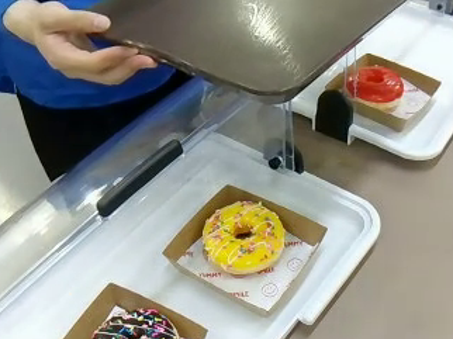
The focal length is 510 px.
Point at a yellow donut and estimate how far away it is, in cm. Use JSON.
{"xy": [244, 237], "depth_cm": 58.0}
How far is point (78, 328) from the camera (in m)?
0.51
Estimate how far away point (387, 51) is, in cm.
86.0
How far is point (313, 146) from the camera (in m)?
0.71
